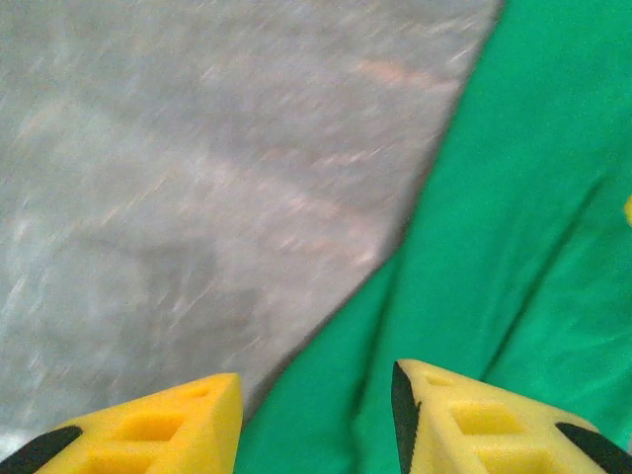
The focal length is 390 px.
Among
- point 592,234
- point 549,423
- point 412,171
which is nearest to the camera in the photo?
point 549,423

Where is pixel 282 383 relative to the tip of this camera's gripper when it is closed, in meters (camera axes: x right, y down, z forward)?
(-0.014, 0.033, 0.086)

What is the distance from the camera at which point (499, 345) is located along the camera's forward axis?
21.9 cm

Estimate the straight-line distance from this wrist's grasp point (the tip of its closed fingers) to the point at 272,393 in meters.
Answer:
0.094

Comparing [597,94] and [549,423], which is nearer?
[549,423]

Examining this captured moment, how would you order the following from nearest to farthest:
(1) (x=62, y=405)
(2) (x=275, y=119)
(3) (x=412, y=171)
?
(1) (x=62, y=405)
(2) (x=275, y=119)
(3) (x=412, y=171)

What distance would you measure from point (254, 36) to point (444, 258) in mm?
149

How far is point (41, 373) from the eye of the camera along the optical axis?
0.154 meters

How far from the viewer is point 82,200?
0.162 meters

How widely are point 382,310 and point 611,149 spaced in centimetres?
20.2

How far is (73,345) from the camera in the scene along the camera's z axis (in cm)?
15.8

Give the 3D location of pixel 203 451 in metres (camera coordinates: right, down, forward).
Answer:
(-0.018, 0.036, 0.066)

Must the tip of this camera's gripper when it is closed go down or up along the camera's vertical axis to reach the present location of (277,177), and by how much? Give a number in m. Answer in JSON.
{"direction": "up", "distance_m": 0.064}

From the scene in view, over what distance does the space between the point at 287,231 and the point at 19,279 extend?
113mm

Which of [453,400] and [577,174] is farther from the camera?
[577,174]

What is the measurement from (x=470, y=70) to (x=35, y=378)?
0.268 meters

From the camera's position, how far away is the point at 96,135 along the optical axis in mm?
165

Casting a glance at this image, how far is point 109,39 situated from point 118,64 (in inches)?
0.46

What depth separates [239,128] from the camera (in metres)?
0.184

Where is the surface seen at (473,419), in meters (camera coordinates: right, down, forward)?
(0.030, 0.034, 0.072)

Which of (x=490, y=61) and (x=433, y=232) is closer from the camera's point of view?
(x=433, y=232)

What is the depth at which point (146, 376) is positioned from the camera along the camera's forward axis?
166 millimetres

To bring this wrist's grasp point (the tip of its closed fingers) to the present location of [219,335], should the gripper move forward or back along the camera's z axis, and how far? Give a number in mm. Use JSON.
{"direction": "forward", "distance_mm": 83}

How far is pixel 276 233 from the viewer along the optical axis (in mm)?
187

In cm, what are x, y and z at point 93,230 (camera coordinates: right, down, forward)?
(-9.2, -0.3, 16.3)

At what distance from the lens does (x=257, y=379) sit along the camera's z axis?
0.593 ft

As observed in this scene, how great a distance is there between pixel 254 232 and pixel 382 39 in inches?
5.04
